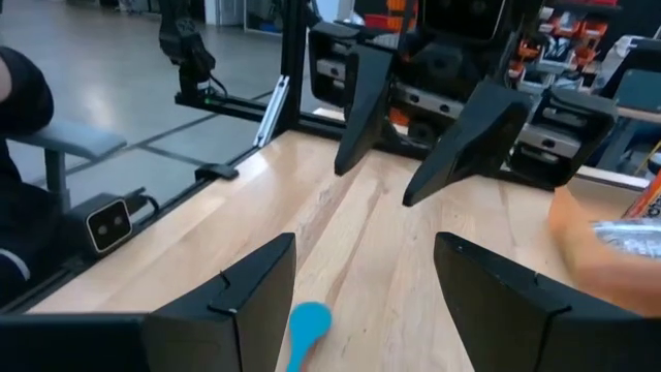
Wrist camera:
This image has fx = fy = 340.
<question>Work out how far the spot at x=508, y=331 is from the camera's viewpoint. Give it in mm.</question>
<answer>69</answer>
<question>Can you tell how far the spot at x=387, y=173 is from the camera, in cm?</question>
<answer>57.8</answer>
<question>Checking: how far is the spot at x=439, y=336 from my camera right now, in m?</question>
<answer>0.300</answer>
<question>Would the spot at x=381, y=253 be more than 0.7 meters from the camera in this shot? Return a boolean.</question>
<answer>False</answer>
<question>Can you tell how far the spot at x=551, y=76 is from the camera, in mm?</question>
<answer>1824</answer>
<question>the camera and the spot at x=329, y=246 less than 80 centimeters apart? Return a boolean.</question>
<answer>True</answer>
